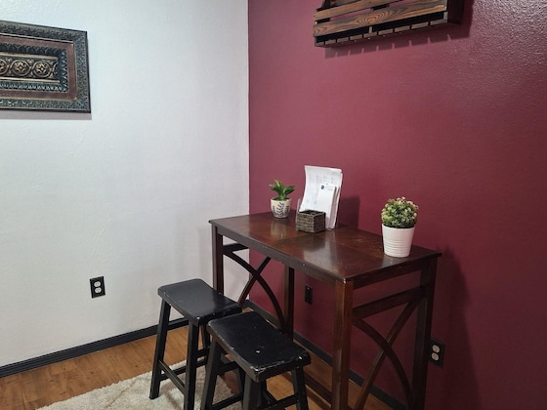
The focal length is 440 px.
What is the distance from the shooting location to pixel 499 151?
1.56 m

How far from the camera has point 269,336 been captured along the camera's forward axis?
1651 mm

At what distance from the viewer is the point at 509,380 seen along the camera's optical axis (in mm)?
1603

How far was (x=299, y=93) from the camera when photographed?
2482mm

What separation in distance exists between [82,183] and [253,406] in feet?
5.30

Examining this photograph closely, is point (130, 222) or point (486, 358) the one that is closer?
point (486, 358)

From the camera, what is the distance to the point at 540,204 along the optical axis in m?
1.45

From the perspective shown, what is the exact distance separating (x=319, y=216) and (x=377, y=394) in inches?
37.9

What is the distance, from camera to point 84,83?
2.37 m

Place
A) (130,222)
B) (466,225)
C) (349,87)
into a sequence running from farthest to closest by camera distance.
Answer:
1. (130,222)
2. (349,87)
3. (466,225)

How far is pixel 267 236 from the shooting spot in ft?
6.41

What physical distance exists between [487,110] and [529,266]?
1.90ft

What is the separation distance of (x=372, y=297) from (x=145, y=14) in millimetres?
1995

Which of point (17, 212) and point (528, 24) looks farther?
point (17, 212)

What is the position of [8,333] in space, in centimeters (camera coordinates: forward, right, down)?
(238, -141, 68)

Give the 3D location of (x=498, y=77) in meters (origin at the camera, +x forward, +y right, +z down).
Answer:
(1.54, 0.80, -0.45)

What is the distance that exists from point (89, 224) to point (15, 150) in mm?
530

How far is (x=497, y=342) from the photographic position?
1626 millimetres

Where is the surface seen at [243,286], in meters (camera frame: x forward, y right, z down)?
(3.16, -0.21, 0.59)

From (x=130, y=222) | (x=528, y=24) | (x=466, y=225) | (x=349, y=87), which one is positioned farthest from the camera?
(x=130, y=222)

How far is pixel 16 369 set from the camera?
241 centimetres

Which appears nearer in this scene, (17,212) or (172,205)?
(17,212)

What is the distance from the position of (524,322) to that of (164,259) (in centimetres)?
204
